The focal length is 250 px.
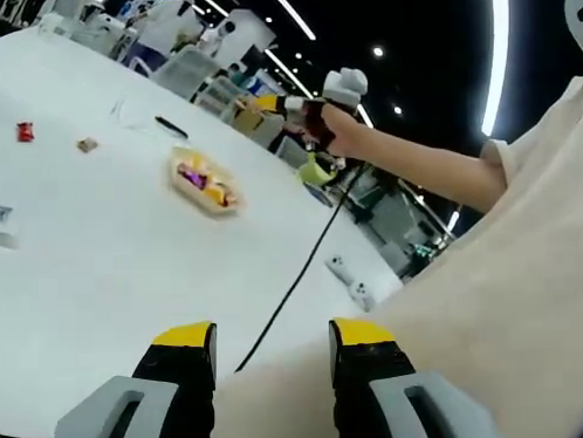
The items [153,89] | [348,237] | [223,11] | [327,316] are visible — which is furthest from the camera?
[223,11]

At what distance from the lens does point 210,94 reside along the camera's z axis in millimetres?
2734

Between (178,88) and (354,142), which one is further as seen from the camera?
(178,88)

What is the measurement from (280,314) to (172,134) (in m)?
0.555

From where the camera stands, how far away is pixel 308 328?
43.6cm

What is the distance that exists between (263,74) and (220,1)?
91.97 inches

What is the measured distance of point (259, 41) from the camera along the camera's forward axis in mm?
4644

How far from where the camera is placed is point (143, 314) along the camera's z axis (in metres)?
0.217

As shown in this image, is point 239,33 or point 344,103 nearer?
point 344,103

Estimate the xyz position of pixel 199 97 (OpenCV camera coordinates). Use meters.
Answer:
(-1.127, -1.512, 2.680)

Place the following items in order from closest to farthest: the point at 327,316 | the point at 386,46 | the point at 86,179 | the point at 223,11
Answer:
the point at 86,179 → the point at 327,316 → the point at 386,46 → the point at 223,11

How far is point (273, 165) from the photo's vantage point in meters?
1.339

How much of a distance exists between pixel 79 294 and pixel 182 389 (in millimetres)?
207

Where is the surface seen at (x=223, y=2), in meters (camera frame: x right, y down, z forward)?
(-1.503, -5.166, 4.086)

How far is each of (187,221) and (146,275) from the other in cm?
15.9

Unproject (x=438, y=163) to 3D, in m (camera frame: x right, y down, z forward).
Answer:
(0.233, -0.083, 0.334)

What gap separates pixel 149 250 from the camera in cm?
28.8

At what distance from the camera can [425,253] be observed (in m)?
4.696

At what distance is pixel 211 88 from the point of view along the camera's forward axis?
2690 millimetres

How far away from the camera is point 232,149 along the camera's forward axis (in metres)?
0.973

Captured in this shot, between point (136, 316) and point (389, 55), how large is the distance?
430.6cm

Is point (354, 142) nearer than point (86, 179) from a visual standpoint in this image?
No

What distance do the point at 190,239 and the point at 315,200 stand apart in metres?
1.154
